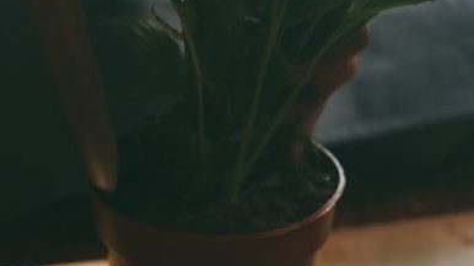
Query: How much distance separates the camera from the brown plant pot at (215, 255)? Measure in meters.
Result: roughly 0.939 m
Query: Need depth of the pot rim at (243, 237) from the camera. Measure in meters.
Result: roughly 0.937 m
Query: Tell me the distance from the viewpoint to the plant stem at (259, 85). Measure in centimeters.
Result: roughly 94.2 cm
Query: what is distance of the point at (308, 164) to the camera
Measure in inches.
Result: roughly 40.0 in
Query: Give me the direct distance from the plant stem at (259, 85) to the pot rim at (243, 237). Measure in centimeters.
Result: roughly 7.7 cm
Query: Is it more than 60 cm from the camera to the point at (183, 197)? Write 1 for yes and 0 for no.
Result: 1
